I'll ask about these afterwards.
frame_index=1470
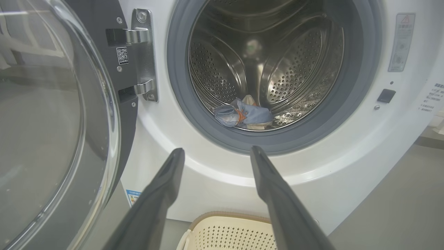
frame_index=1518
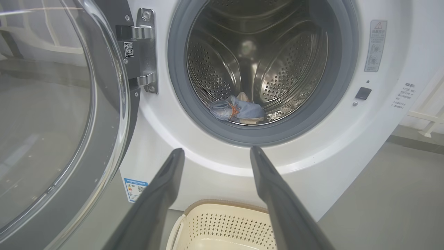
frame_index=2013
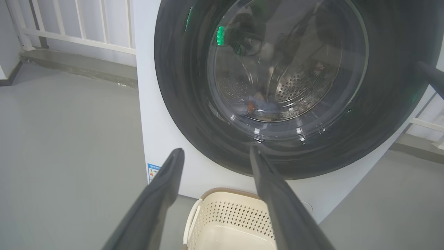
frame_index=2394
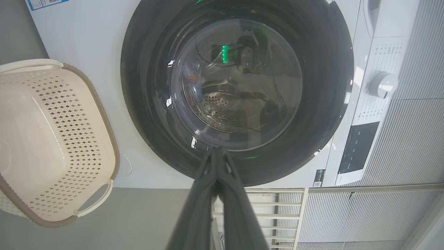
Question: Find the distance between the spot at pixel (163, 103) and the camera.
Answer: 39.0 centimetres

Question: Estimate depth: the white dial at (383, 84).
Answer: 33.3 centimetres

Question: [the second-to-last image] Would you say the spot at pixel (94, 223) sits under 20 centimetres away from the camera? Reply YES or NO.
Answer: NO

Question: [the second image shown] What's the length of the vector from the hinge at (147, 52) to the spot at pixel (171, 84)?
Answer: 7.0 centimetres

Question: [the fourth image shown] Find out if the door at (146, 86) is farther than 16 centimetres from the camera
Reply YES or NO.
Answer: YES

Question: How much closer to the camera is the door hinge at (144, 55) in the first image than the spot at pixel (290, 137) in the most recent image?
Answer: 13.9 centimetres

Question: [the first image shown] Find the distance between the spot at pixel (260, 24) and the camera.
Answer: 49.3 centimetres

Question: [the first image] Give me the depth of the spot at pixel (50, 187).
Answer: 16.9 centimetres

